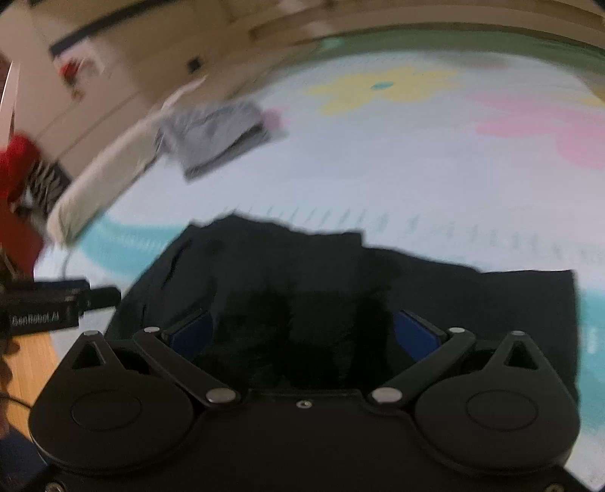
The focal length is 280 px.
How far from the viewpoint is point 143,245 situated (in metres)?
0.379

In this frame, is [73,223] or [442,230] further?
[73,223]

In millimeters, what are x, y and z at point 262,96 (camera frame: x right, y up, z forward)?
(-123, 427, 705)

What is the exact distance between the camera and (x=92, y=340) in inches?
2.72

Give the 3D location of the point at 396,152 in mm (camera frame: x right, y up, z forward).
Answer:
(112, 119, 324)

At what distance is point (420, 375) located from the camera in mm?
63

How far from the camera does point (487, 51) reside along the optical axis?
1.738ft

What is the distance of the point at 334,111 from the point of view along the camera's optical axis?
1.542 ft

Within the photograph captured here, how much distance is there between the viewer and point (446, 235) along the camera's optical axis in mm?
220

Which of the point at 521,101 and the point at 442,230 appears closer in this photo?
the point at 442,230

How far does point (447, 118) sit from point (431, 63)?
340 millimetres

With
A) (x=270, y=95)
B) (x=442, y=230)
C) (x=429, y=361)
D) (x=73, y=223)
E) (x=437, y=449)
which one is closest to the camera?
(x=437, y=449)

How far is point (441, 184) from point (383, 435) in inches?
10.60

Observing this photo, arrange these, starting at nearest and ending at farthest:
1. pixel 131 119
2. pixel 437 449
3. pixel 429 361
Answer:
pixel 437 449, pixel 429 361, pixel 131 119

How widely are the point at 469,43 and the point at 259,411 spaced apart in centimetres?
101.3

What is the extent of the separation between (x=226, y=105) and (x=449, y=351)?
1.900 feet

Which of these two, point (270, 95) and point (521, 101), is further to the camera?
point (270, 95)

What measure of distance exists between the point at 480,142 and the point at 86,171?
87.0 centimetres

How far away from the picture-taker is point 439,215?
0.775 feet

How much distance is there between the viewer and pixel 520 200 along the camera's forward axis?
21.0 centimetres

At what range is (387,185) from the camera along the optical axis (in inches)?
11.32

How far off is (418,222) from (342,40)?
1.094 metres

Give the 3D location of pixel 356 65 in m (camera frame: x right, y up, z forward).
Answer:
(0.141, 0.512, 0.661)
